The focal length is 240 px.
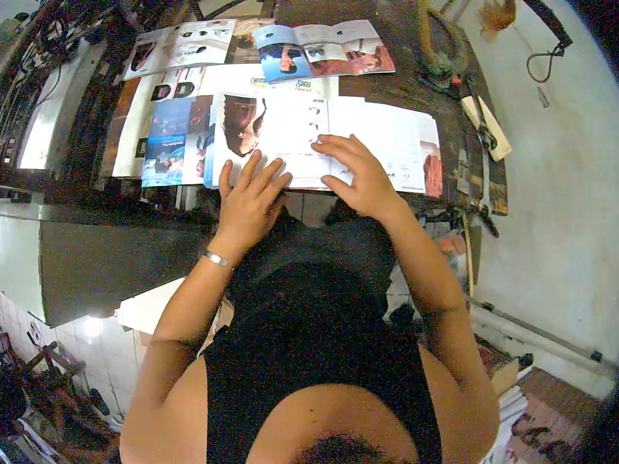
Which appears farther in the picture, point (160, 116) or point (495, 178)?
point (495, 178)

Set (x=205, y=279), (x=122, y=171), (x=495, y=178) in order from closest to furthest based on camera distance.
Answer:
(x=205, y=279) < (x=122, y=171) < (x=495, y=178)

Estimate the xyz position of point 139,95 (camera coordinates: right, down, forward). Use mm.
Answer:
(-378, -320, 380)

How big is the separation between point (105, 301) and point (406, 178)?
0.689 m

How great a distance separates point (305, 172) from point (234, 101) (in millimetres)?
189

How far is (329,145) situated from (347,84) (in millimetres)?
196

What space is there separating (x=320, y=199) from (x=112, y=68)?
64.0cm

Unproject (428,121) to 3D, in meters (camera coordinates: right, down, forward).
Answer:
(0.271, -0.239, 0.441)

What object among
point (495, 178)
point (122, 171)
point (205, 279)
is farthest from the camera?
point (495, 178)

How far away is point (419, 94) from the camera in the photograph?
438 millimetres

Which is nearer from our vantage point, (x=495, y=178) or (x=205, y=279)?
(x=205, y=279)

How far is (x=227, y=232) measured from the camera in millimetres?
372

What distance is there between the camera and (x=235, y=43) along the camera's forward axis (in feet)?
1.336

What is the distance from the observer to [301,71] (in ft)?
1.371

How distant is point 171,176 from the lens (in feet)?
1.292

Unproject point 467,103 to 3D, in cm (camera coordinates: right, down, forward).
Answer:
(41.8, -32.2, 44.6)

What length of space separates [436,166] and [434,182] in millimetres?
37

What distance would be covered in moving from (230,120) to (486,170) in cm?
58.8

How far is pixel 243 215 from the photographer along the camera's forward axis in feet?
1.214

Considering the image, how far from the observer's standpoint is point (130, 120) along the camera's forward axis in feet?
1.245

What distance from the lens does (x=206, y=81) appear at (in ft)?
1.324

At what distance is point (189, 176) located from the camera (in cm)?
39.6
